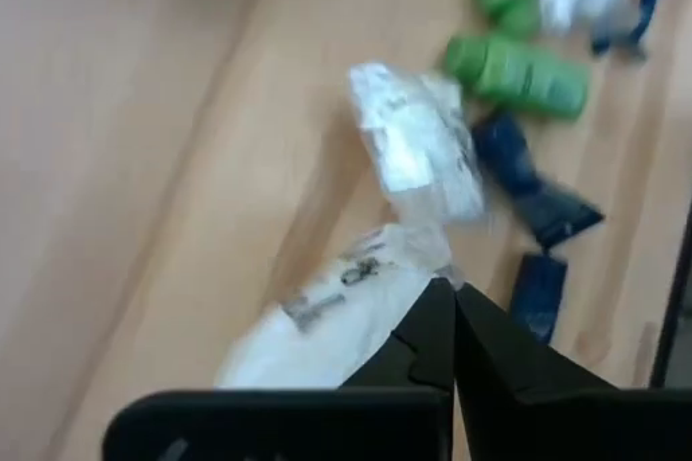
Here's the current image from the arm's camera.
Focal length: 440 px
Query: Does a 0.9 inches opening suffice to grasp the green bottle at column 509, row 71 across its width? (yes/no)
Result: no
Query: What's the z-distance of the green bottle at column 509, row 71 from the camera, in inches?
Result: 9.7 inches
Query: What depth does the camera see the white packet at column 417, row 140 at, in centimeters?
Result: 22.3 centimeters
